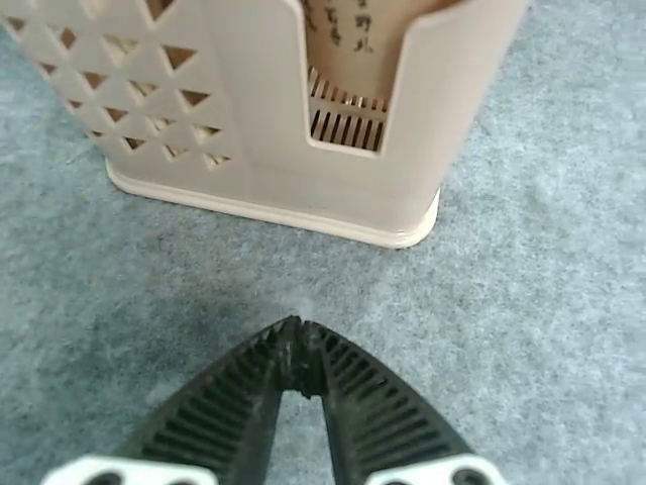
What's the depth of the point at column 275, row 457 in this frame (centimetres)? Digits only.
15.2

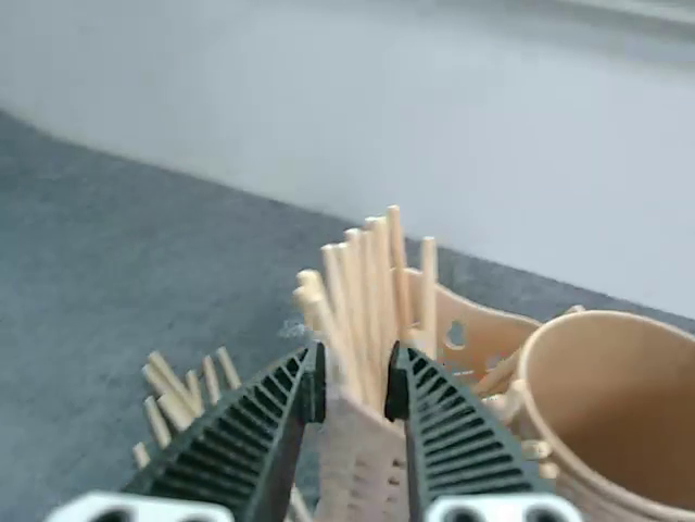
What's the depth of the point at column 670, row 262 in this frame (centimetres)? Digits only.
42.9

